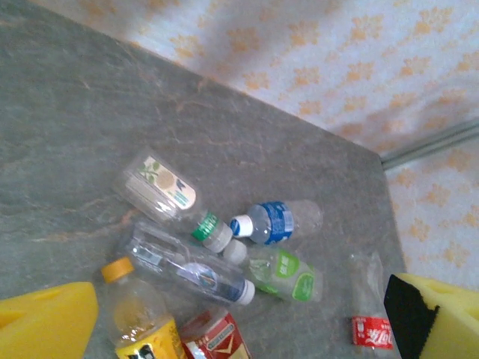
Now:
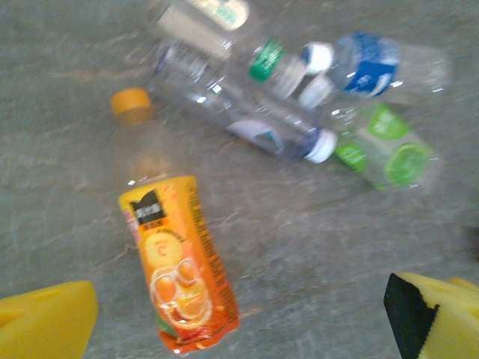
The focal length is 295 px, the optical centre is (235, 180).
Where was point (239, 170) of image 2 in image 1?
[187, 302]
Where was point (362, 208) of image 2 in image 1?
[275, 317]
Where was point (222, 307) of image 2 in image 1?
out of view
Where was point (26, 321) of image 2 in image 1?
on the gripper
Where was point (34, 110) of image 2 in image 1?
[16, 274]
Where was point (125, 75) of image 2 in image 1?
[97, 233]
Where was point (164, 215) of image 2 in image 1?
out of view
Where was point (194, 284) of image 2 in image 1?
out of view
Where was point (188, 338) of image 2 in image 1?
out of view
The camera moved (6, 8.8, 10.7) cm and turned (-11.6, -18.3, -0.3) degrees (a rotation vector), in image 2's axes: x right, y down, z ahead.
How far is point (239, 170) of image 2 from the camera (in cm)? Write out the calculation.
In image 1: (187, 302)
Lens distortion: small
Without the rotation = (187, 302) rotated by (11.6, 18.3, 0.3) degrees = (282, 236)
Disparity in y = 236 - 170 = 66 px
Pixels from centre = 236 - 180 = 56 px
Depth = (focal length * move down - pixels from centre * move ahead) / disparity = (295 * 8.8 - 56 * 10.7) / 66 = (2596 - 599.2) / 66 = 1996.8 / 66 = 30.3 cm
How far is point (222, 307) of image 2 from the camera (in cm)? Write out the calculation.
In image 1: out of view, so can't triangulate
Depth ≈ 21.3 cm
